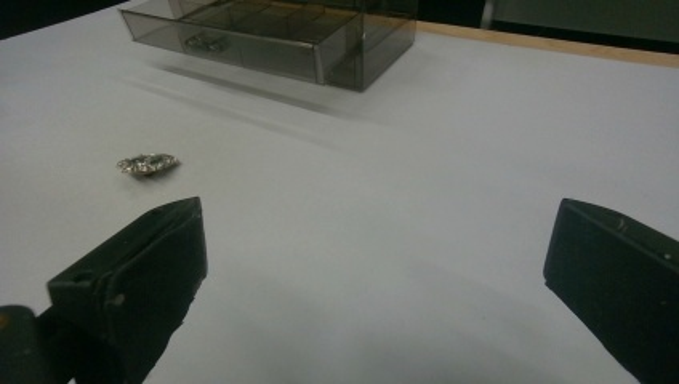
> Camera distance of point (383, 64)? Give it in metres.
0.337 meters
> Give the depth of point (221, 245) relative to the camera. Give it in metres.
0.197 meters
> depth from camera for point (654, 114)
Give it in metres.
0.272 meters
> Please report the distance between the lens and point (207, 226). Give it in metres.
0.208 meters
> Between point (428, 303) and point (181, 256), which is at greater depth?
point (428, 303)
> Report the depth value at point (413, 368). Give it in metres.
0.146 meters
